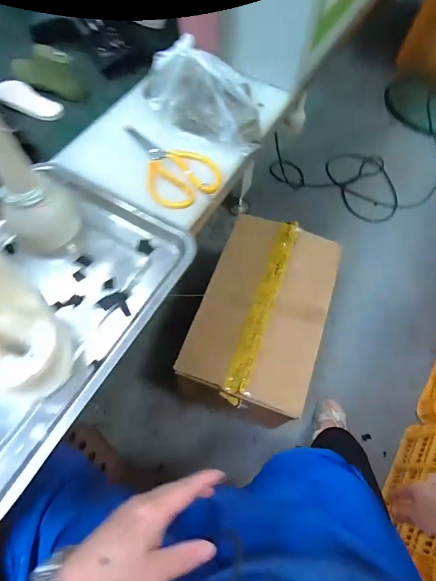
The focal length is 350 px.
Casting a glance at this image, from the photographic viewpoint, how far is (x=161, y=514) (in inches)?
11.42

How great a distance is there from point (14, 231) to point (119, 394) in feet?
2.430

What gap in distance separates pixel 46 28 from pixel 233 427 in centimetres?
111.4

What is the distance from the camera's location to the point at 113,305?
17.64 inches

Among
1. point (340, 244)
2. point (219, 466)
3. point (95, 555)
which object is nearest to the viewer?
point (95, 555)

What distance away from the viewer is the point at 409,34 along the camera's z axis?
1995 mm

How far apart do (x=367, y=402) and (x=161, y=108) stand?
1379 millimetres

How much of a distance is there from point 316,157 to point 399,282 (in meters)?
0.683

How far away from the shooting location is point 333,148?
1.625 metres

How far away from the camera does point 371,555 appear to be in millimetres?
397

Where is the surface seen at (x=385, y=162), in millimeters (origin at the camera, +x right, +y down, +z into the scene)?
(762, -584, 1606)

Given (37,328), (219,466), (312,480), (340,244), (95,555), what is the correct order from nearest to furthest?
(95,555), (37,328), (312,480), (219,466), (340,244)

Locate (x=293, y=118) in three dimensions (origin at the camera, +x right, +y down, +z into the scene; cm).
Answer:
(34.7, -78.8, 161.6)

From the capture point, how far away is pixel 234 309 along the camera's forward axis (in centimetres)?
102.9

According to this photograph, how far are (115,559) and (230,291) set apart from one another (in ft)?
2.604

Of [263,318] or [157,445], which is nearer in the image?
[263,318]

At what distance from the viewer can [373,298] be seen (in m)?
1.512

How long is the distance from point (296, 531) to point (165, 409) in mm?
728

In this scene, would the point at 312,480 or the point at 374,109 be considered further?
the point at 374,109

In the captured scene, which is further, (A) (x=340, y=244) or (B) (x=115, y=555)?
(A) (x=340, y=244)

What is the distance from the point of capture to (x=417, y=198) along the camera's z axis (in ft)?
5.028

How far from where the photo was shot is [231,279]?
1.019m

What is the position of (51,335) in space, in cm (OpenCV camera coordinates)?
(-17.2, 4.6, 36.4)
